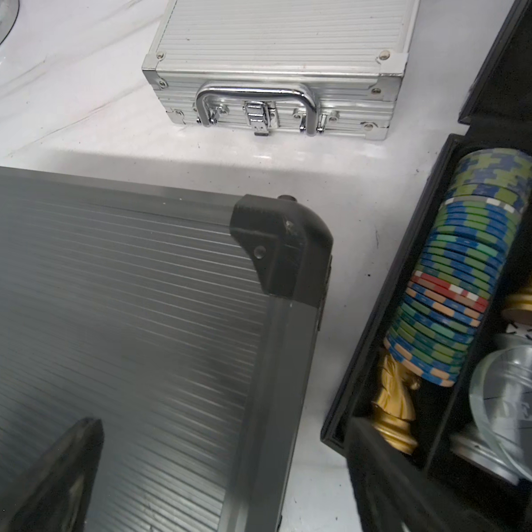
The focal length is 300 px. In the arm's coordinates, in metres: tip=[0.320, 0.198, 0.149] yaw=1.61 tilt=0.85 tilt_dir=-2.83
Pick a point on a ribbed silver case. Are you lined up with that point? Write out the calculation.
Ribbed silver case: at (334, 48)
Where the gripper would land if it went straight down: (253, 421)
Offset right in the image ≈ 0.060 m
Offset up in the image ≈ 0.224 m
Image right, in the arm's axes = (cos(yaw), sin(yaw)) = (cos(1.61), sin(1.61)) = (-0.039, 0.999)
Image up, in the arm's axes = (-sin(yaw), cos(yaw)) = (-0.999, -0.039)
Move = offset right × image right + offset up × image up = 0.060 × (-0.039, 0.999) + 0.224 × (-0.999, -0.039) = (-0.226, 0.051) m
Target = tip + move = (0.320, 0.198) + (-0.226, 0.051) = (0.094, 0.249) m
Length of the move = √((-0.226)² + 0.051²) = 0.232 m
Lined up (within 0.02 m)? 0.232 ≥ 0.02, so no
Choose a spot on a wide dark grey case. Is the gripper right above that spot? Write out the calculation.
Wide dark grey case: at (71, 298)
Where the gripper would land if it went straight down: (253, 421)
Offset right in the image ≈ -0.107 m
Offset up in the image ≈ 0.058 m
Image right, in the arm's axes = (cos(yaw), sin(yaw)) = (cos(1.61), sin(1.61)) = (-0.039, 0.999)
Image up, in the arm's axes = (-sin(yaw), cos(yaw)) = (-0.999, -0.039)
Move = offset right × image right + offset up × image up = -0.107 × (-0.039, 0.999) + 0.058 × (-0.999, -0.039) = (-0.054, -0.109) m
Target = tip + move = (0.320, 0.198) + (-0.054, -0.109) = (0.266, 0.089) m
Length of the move = √((-0.054)² + (-0.109)²) = 0.122 m
Lined up (within 0.02 m)? 0.122 ≥ 0.02, so no
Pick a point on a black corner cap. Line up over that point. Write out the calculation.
Black corner cap: at (280, 233)
Where the gripper would land if it went straight down: (253, 421)
Offset right in the image ≈ 0.018 m
Offset up in the image ≈ 0.077 m
Image right, in the arm's axes = (cos(yaw), sin(yaw)) = (cos(1.61), sin(1.61)) = (-0.039, 0.999)
Image up, in the arm's axes = (-sin(yaw), cos(yaw)) = (-0.999, -0.039)
Move = offset right × image right + offset up × image up = 0.018 × (-0.039, 0.999) + 0.077 × (-0.999, -0.039) = (-0.078, 0.015) m
Target = tip + move = (0.320, 0.198) + (-0.078, 0.015) = (0.242, 0.213) m
Length of the move = √((-0.078)² + 0.015²) = 0.079 m
Already lined up (within 0.02 m)? 0.079 ≥ 0.02, so no
